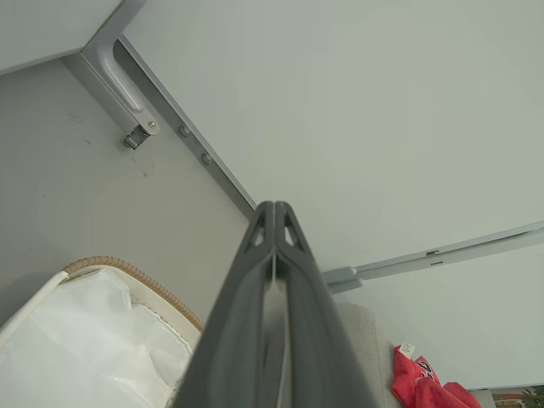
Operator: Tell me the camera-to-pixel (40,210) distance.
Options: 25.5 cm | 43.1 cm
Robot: 43.1 cm
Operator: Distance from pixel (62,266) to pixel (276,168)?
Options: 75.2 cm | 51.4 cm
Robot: 51.4 cm
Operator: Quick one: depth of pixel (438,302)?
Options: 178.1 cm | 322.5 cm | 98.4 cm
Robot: 98.4 cm
